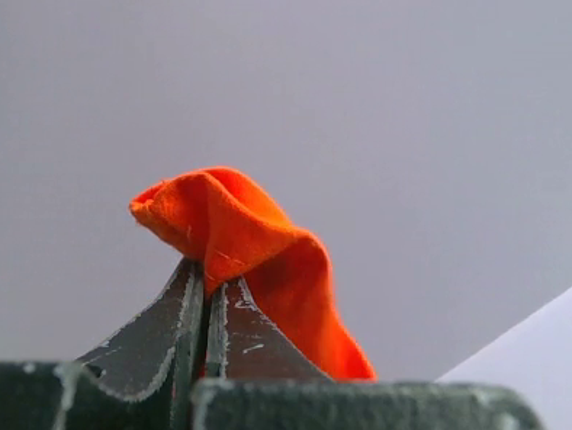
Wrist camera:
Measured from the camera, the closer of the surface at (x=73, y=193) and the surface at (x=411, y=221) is the surface at (x=73, y=193).
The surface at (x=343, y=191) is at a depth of 847 mm.
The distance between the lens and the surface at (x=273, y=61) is 725 mm.
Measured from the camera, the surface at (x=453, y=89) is 800 mm away.
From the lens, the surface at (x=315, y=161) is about 813 mm away.
